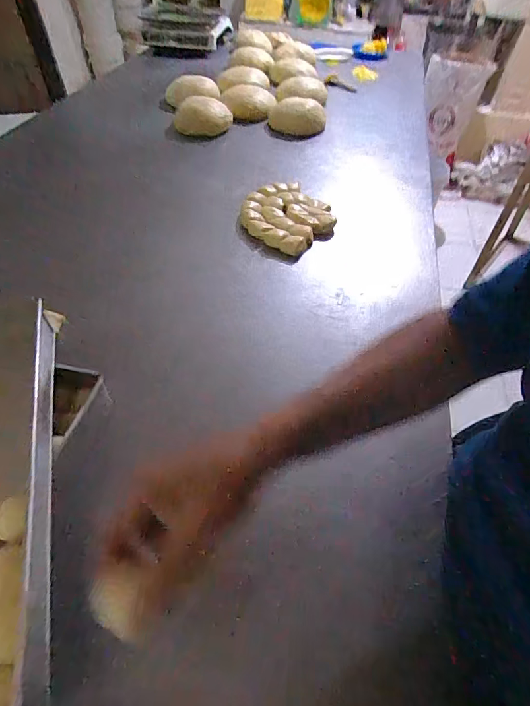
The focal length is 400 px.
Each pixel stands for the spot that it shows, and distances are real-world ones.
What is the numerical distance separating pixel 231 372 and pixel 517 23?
7.963 feet

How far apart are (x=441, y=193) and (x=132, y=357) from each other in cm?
222.5

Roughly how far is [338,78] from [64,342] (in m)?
1.313

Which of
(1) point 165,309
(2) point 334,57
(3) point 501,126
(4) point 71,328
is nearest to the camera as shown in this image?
(4) point 71,328

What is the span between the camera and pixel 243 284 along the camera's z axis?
26.96 inches

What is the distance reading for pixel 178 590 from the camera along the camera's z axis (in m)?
0.424

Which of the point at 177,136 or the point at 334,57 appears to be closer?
the point at 177,136

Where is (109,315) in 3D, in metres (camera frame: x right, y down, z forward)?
(-0.228, -0.057, 0.600)

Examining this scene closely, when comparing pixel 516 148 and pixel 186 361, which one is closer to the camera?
pixel 186 361

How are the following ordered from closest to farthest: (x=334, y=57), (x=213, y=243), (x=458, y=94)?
(x=213, y=243)
(x=334, y=57)
(x=458, y=94)

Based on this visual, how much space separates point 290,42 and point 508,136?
1.503 meters

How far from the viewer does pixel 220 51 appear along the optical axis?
152.2 cm

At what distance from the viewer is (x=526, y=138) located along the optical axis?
215.2 centimetres

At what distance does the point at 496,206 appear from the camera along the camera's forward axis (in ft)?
7.376

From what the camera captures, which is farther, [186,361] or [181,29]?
[181,29]

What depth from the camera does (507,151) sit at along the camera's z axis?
84.68 inches

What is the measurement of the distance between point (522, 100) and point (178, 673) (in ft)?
9.142

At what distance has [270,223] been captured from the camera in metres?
0.791

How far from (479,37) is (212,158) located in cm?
179.8

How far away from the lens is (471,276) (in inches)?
73.04

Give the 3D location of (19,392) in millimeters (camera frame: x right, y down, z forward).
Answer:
(-348, 54, 600)

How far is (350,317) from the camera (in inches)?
25.38

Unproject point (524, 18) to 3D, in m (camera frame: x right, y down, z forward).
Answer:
(1.291, -1.664, 1.798)
